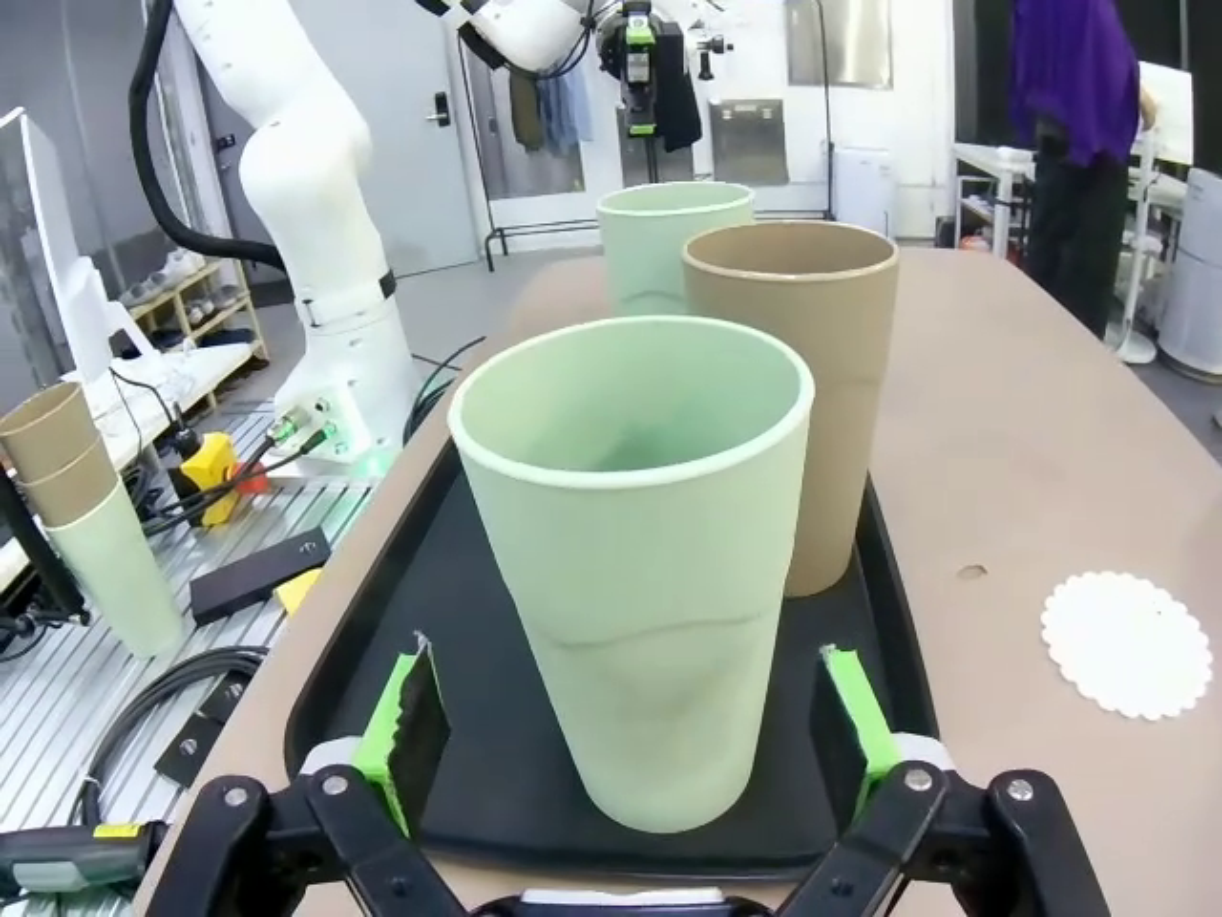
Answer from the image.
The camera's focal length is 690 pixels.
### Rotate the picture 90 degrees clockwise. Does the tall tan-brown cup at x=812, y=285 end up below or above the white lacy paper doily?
above

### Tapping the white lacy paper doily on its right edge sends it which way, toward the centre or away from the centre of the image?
toward the centre

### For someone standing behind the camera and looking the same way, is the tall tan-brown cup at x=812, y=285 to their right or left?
right

